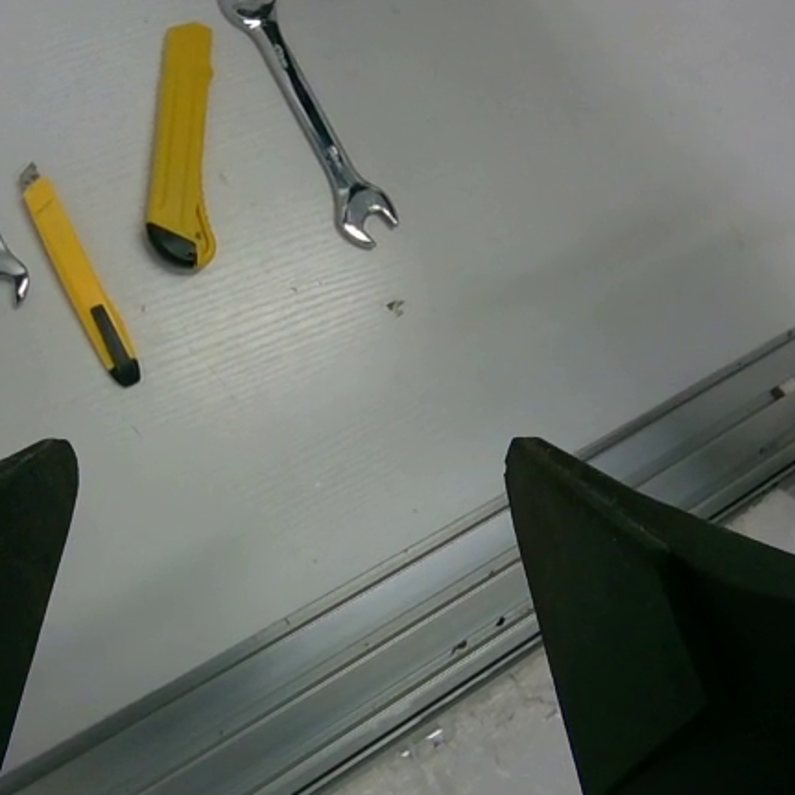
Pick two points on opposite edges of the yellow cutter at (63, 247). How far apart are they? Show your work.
Physical size ≈ 10.7 cm
Endpoints: (24, 172), (133, 383)
Apparent size = √((133 − 24)² + (383 − 172)²) = 237 px
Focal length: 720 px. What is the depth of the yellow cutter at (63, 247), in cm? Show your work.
Distance = focal length × physical size / apparent size = 720 × 10.7 / 237 = 32.5 cm
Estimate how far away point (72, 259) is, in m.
0.32
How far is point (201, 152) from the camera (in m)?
0.34
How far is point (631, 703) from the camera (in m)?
0.09
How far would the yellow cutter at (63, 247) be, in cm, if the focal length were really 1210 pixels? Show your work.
Distance = focal length × physical size / apparent size = 1210 × 10.7 / 237 = 54.6 cm
